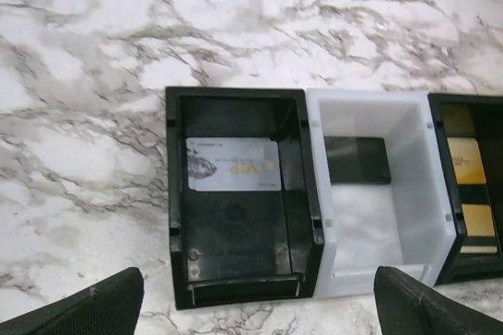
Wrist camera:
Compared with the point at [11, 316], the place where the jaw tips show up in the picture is higher.
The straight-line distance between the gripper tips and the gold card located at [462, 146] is 39.8cm.
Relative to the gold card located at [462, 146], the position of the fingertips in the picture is lower.
